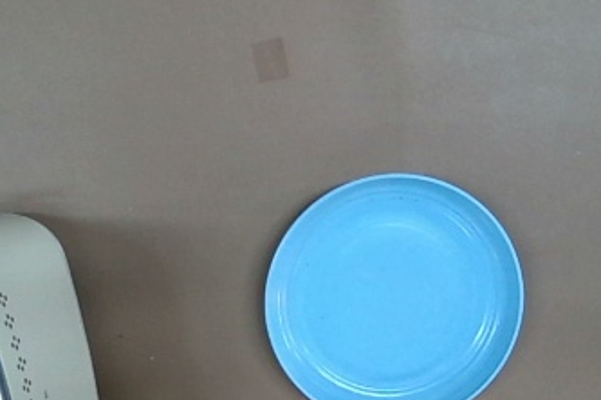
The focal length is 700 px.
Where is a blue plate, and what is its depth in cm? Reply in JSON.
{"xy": [394, 294], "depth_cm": 54.9}
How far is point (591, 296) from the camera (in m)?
0.561
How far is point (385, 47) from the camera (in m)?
0.525
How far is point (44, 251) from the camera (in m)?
0.489
